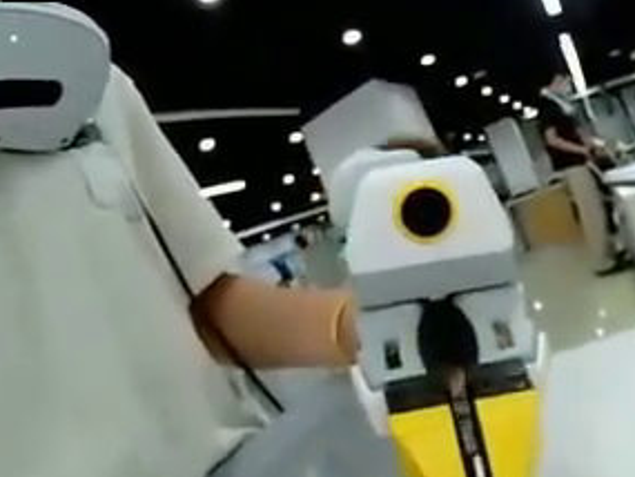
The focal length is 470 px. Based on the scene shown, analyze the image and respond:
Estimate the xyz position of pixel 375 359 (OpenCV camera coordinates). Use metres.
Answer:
(0.023, 0.048, 0.184)

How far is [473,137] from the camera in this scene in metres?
5.308

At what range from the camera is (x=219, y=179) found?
5151mm

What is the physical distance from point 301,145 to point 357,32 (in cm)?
171.5

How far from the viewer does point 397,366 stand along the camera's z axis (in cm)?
18.0

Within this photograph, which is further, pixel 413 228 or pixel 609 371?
pixel 609 371

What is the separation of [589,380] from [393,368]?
0.340 metres

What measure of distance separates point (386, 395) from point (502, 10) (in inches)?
186.41

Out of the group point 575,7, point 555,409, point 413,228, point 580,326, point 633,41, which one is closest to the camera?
point 413,228

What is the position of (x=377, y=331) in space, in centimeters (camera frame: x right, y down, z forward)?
(2.6, 4.0, 20.2)

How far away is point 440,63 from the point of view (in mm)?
4851

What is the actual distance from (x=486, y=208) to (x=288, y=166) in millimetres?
5381

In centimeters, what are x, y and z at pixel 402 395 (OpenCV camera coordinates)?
(2.8, 5.4, 15.4)

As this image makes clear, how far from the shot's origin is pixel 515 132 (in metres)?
4.971

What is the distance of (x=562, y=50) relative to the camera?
4716 mm

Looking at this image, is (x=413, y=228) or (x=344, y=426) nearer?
(x=413, y=228)

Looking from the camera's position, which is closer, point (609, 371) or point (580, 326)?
point (609, 371)

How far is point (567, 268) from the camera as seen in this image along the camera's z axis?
3864 mm

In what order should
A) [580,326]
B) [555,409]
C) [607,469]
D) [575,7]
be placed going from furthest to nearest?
1. [575,7]
2. [580,326]
3. [555,409]
4. [607,469]

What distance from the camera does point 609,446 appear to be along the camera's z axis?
0.921ft

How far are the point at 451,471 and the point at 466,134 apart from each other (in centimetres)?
563.4

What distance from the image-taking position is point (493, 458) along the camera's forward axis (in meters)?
0.111

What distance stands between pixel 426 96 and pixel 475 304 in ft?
18.049
